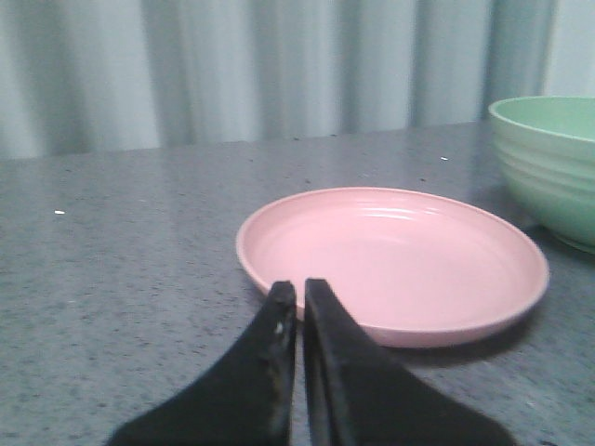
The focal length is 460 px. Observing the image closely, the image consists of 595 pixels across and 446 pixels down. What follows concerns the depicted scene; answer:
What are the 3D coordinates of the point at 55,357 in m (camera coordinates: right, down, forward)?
(-0.132, 0.083, 0.252)

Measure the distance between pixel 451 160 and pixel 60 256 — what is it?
468mm

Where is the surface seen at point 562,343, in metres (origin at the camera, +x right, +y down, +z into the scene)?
(0.151, 0.079, 0.264)

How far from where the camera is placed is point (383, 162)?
597 mm

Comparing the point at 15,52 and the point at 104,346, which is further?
the point at 15,52

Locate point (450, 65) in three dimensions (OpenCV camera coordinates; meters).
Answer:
(0.251, -0.229, 0.760)

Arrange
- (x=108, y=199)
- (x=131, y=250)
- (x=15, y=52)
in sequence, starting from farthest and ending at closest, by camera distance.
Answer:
(x=15, y=52), (x=108, y=199), (x=131, y=250)

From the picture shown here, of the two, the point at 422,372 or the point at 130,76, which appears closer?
the point at 422,372

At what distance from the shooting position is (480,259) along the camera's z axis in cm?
32.9

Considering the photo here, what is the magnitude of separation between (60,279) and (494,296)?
294 mm

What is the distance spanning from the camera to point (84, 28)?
0.591m

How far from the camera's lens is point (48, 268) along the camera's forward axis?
342 mm

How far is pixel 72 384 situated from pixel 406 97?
25.40 inches

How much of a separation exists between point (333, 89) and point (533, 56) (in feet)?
1.205

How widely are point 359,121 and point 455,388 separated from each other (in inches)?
22.43

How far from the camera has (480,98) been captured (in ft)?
2.581

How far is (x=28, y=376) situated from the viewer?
0.238 meters

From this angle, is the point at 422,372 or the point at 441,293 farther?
the point at 441,293

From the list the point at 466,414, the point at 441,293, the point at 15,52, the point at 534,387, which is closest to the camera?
the point at 466,414

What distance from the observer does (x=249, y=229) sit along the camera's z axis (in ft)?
1.112

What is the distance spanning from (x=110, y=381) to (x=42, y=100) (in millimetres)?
490

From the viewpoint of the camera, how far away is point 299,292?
0.986ft

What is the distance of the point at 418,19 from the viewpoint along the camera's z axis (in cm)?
70.5
